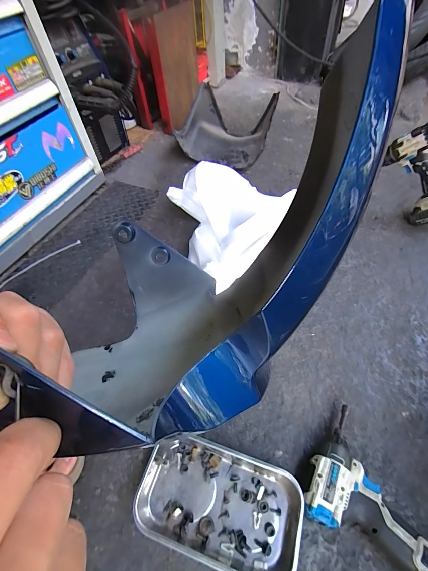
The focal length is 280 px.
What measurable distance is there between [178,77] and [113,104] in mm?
429

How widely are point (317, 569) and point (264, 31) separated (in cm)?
209.0

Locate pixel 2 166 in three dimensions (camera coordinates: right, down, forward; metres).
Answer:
(-0.469, -0.264, 0.632)

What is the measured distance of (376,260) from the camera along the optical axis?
738mm

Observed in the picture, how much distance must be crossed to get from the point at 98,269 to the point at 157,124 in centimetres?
74.0

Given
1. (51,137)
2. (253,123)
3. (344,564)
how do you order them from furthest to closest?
1. (253,123)
2. (51,137)
3. (344,564)

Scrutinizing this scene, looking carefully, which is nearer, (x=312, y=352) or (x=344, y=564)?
(x=344, y=564)

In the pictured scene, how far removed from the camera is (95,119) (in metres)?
0.89

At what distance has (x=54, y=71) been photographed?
2.154ft

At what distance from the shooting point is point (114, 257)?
746mm

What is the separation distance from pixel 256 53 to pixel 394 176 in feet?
3.77

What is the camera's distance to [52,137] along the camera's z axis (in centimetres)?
71.0

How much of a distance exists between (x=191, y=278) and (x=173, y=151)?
0.89 metres

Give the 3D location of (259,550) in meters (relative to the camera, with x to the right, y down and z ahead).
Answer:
(0.064, 0.369, 0.397)

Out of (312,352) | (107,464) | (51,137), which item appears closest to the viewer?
(107,464)

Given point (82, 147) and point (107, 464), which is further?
point (82, 147)

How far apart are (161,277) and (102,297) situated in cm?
39.7

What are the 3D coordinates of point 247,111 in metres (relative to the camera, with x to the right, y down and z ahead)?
(0.151, -0.785, 1.286)

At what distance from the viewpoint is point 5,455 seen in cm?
10.0

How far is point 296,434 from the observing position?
1.632 feet

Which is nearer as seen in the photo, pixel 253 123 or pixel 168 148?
pixel 168 148

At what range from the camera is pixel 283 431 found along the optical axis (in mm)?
501

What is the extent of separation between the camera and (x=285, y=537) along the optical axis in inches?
16.14
